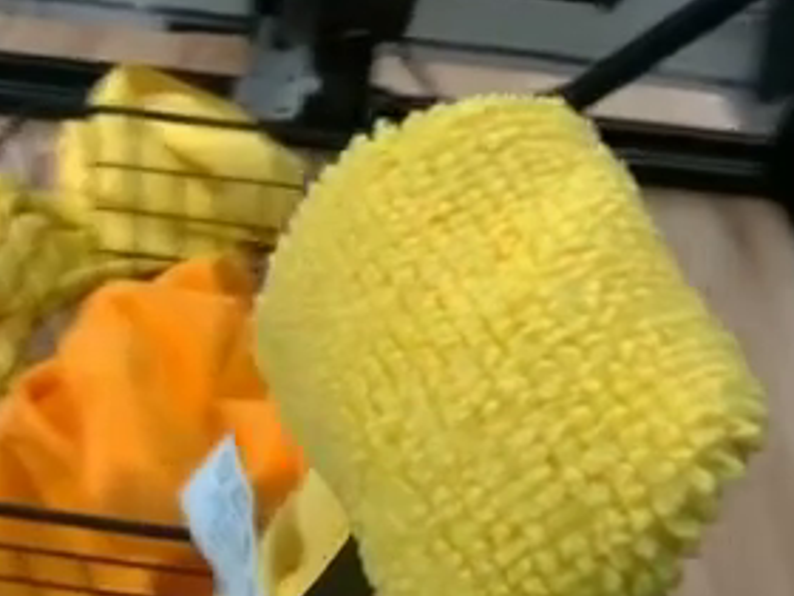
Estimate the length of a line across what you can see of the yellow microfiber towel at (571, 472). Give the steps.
True size ≈ 3.1 cm
Edge pixels: (358, 536), (760, 416)
Apparent size = √((760 - 358)² + (536 - 416)²) = 420 px
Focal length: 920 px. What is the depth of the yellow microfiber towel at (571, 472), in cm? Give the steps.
Depth = focal length × true size / apparent size = 920 × 3.1 / 420 = 6.8 cm
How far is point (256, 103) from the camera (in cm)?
72.0
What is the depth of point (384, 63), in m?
0.783
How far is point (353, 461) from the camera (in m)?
0.074
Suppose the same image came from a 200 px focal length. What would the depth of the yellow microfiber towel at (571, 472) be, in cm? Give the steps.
Depth = focal length × true size / apparent size = 200 × 3.1 / 420 = 1.5 cm
